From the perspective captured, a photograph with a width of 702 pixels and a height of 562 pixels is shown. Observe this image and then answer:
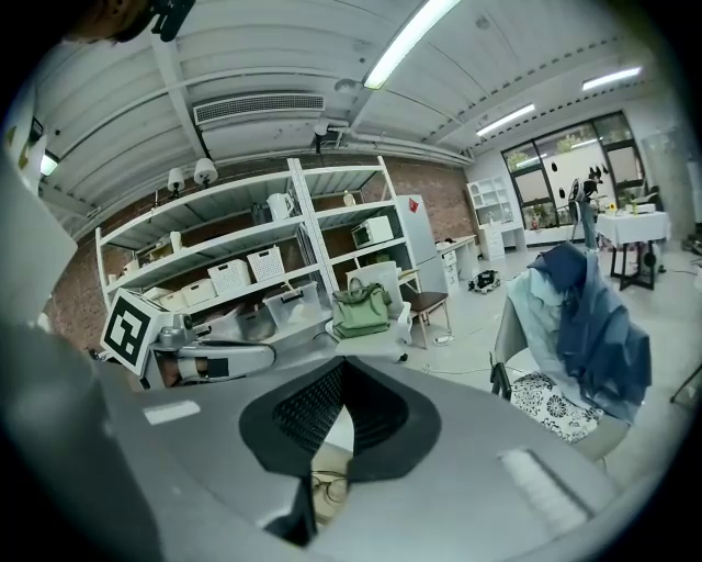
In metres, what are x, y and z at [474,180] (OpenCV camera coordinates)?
(3.251, -2.489, 3.340)

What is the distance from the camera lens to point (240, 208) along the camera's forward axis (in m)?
1.519

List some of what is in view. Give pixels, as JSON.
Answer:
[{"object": "glasses", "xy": [327, 486]}]

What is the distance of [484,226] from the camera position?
3.077 metres

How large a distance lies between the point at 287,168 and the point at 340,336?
2078 mm

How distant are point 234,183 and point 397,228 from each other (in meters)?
1.637

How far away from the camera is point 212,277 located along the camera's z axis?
1.008 m

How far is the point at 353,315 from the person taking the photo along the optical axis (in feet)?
3.911

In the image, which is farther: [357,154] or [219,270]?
[357,154]

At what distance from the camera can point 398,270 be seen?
5.518 feet

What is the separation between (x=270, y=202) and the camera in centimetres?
126.6

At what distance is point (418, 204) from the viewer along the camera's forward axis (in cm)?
188.0

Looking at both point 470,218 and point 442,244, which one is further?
point 470,218

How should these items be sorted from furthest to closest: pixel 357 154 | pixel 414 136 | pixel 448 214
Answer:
pixel 448 214, pixel 414 136, pixel 357 154

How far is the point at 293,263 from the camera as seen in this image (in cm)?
188.5

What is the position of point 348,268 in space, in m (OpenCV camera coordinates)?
(-0.008, -0.102, 2.044)

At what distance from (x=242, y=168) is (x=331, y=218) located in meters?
1.368

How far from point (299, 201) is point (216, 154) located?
128.4 centimetres
